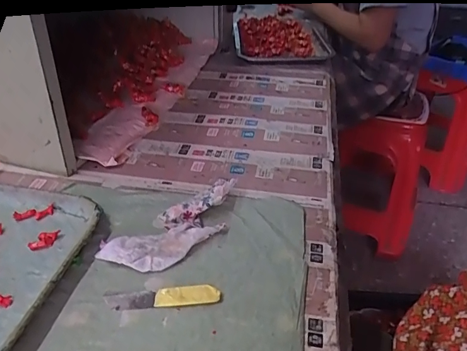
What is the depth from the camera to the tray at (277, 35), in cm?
99.1
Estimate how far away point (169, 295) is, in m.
0.387
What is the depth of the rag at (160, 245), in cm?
43.5
